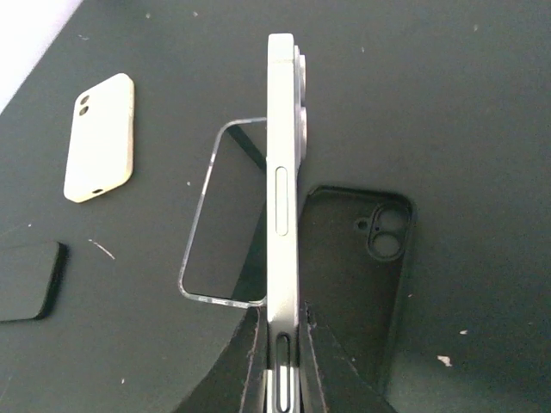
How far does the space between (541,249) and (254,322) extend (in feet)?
0.593

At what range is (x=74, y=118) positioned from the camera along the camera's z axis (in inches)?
15.07

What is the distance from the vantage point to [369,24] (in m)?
0.298

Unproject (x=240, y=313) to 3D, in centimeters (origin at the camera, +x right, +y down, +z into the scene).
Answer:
(-2.1, 7.1, 22.7)

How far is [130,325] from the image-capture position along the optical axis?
25.3 centimetres

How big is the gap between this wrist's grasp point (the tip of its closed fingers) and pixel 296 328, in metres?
0.017

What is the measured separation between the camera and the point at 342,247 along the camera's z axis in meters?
0.220

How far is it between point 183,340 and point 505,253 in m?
0.208

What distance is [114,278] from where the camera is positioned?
10.94 inches

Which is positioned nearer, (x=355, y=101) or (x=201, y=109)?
(x=355, y=101)

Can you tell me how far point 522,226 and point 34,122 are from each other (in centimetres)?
52.9

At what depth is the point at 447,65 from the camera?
251mm

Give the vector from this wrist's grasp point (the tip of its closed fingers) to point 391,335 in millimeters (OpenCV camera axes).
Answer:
(64, 39, 93)

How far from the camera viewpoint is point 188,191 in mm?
289

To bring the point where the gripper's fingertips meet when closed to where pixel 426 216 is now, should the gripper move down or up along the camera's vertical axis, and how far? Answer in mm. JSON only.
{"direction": "up", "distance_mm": 28}

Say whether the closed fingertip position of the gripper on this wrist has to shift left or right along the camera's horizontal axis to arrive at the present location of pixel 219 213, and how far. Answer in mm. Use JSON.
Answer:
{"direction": "left", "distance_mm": 42}

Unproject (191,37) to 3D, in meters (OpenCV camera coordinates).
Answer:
(-0.094, -0.198, 0.389)

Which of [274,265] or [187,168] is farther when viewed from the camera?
[187,168]

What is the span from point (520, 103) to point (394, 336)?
6.80 inches

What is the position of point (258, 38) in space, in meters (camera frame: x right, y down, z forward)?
(-0.014, -0.174, 0.345)

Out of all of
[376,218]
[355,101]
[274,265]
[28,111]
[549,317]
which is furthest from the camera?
[28,111]

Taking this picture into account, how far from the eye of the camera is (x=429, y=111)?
240 millimetres

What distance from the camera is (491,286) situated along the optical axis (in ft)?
0.596

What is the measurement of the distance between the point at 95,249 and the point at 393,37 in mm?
318

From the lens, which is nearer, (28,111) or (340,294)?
(340,294)

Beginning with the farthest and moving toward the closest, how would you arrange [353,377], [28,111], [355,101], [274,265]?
1. [28,111]
2. [355,101]
3. [274,265]
4. [353,377]

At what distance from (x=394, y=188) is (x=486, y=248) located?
6.5 centimetres
